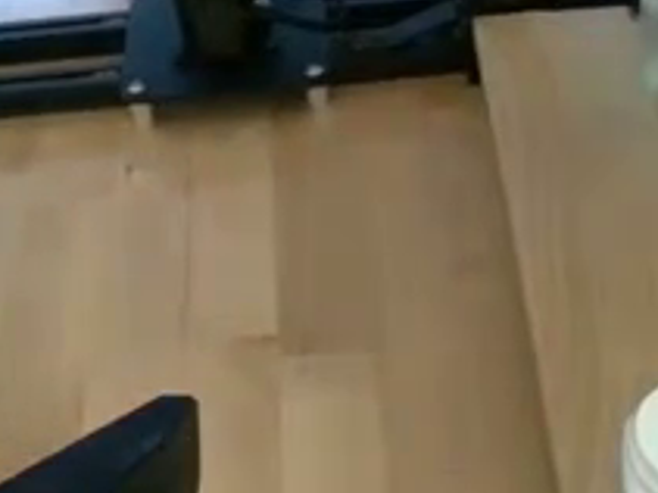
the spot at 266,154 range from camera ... 598 mm.
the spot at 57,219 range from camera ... 574 mm.
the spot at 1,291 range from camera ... 540 mm.
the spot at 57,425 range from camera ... 479 mm.
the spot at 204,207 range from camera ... 571 mm.
